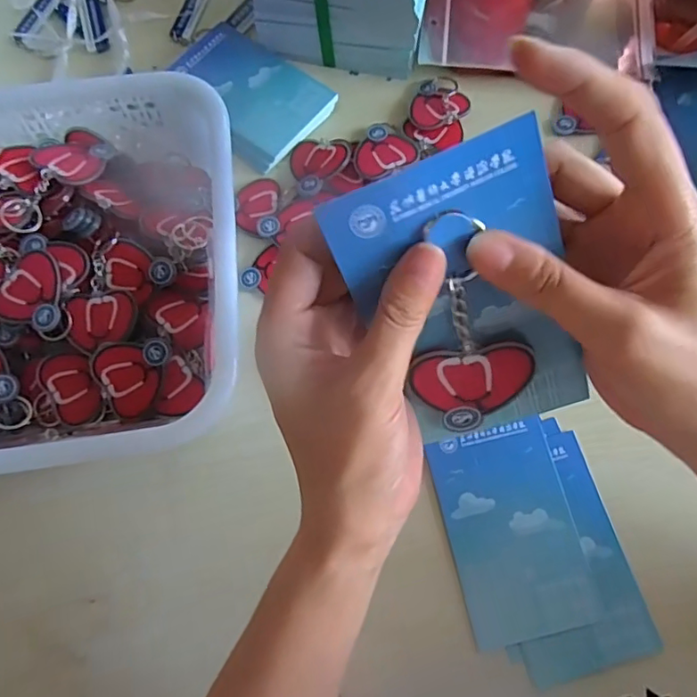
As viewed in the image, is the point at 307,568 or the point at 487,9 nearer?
the point at 307,568

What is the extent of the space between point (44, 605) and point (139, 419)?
0.126m

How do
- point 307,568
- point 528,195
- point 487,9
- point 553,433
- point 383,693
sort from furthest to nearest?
point 487,9 → point 553,433 → point 383,693 → point 307,568 → point 528,195

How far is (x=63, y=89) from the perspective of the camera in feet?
1.407

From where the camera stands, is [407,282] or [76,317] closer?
[407,282]

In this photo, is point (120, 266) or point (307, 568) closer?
point (307, 568)

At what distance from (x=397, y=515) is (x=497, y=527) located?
0.546 ft

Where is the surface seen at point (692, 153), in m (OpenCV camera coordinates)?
(0.260, -0.147, 0.401)

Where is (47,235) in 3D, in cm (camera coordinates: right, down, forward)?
(-21.0, -7.9, 38.6)

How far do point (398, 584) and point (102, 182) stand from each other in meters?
0.350

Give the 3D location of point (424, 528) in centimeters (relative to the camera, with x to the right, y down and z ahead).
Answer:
(5.0, 11.6, 35.8)

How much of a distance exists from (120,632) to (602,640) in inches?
11.76

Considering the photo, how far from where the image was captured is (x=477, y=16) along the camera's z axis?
0.501 metres

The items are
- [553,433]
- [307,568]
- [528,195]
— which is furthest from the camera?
[553,433]

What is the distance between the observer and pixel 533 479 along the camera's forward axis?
14.32 inches

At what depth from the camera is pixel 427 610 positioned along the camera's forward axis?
0.342 meters

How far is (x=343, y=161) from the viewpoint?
1.427 ft

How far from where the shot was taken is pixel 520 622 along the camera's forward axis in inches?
13.46

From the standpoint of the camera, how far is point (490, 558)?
1.158ft

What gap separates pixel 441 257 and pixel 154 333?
257mm

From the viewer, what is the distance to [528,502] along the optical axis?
1.183 feet

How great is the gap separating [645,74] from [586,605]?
41.0 centimetres

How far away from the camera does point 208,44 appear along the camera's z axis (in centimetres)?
48.3
